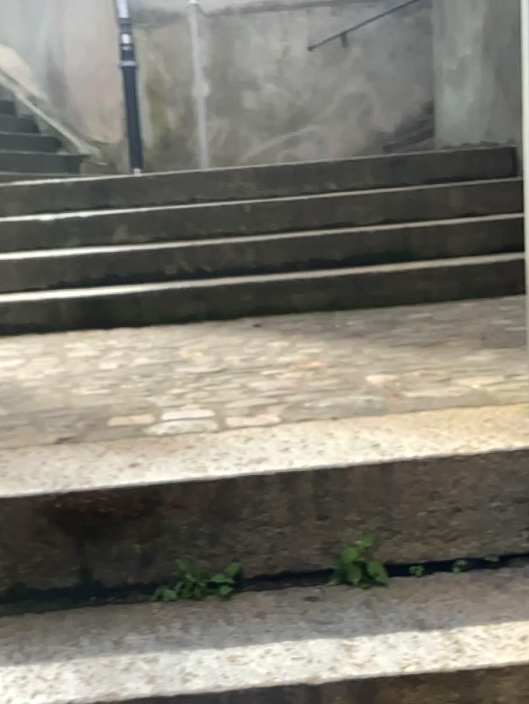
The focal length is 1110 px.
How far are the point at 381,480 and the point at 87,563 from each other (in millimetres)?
436

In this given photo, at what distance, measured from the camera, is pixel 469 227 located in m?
4.72

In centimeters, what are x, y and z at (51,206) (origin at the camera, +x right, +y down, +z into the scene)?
(-94, -64, 486)

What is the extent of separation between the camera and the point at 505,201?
4.88 m

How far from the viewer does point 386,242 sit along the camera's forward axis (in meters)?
4.68

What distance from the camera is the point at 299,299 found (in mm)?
4360

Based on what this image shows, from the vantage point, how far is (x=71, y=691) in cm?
125

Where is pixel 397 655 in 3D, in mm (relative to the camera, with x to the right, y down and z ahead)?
(159, 363, 1319)

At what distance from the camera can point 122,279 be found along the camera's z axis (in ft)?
14.8

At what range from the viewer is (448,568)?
1609 mm

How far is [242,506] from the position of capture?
5.14ft

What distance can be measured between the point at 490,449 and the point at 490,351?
1.01 meters

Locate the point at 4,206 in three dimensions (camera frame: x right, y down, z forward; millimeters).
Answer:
(-1137, -636, 4833)

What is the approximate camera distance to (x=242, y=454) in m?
1.61
